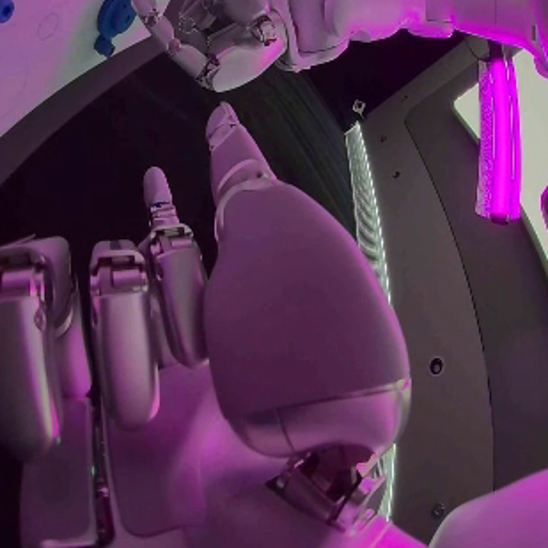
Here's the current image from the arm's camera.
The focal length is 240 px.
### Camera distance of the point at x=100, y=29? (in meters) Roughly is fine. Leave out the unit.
0.15

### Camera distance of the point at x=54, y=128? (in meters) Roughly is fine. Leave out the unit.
0.22

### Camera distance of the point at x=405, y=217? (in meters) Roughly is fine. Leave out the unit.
1.86

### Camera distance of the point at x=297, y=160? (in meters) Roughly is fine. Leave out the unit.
1.51

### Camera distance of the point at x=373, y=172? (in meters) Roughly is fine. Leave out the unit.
2.25

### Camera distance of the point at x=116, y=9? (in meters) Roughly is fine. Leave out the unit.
0.15

